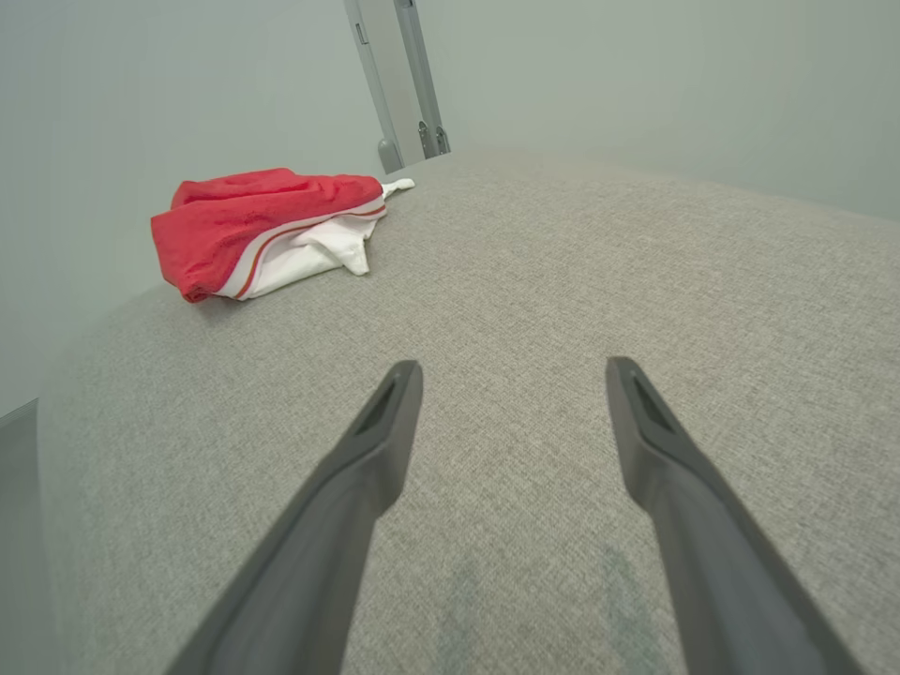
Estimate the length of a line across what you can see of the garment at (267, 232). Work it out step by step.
Actual span ≈ 15.7 cm
Endpoints: (157, 248), (380, 216)
Span in the image = √((380 − 157)² + (248 − 216)²) = 225 px
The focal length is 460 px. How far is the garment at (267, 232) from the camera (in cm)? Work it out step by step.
Depth = focal length × actual span / span in the image = 460 × 15.7 / 225 = 32.1 cm
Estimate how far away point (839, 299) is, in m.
0.220
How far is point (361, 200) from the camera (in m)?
0.358
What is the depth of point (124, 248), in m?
0.747
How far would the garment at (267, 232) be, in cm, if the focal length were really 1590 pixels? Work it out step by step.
Depth = focal length × actual span / span in the image = 1590 × 15.7 / 225 = 110.9 cm
